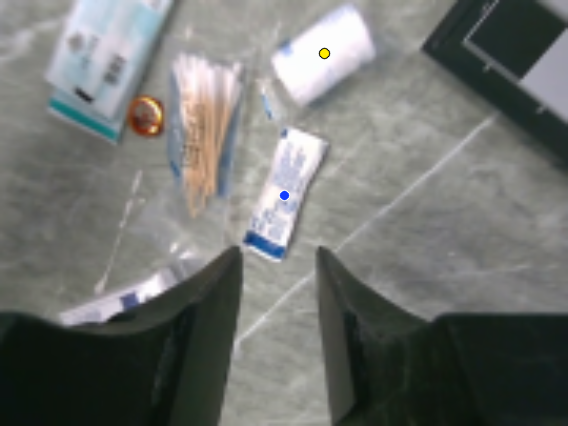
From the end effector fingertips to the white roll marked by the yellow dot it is 110 mm.
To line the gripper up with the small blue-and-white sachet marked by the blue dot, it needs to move 1 mm right.
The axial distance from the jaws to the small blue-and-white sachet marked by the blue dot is 67 mm.
